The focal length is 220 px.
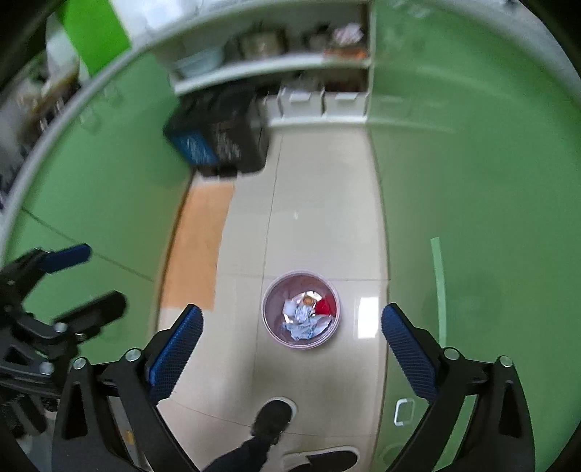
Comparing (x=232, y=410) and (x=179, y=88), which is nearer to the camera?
(x=232, y=410)

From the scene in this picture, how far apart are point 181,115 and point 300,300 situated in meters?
0.90

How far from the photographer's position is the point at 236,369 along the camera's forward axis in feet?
2.35

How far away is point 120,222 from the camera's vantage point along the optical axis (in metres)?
0.63

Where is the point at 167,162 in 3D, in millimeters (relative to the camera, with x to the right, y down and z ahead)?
(-586, -393, 872)

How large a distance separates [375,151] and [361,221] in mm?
336

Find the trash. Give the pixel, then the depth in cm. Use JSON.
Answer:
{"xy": [305, 315], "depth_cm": 68.0}

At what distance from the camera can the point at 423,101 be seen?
1.086 ft

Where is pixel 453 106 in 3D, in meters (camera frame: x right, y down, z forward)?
(0.251, -0.218, 0.227)

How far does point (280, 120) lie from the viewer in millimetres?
1033

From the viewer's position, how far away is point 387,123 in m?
0.63

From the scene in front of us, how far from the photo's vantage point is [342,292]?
2.531 feet

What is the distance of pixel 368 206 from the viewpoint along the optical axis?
0.88 m

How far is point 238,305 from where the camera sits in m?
0.81

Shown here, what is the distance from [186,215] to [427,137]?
1040 mm

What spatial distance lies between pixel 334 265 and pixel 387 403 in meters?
0.54

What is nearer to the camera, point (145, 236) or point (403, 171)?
point (403, 171)
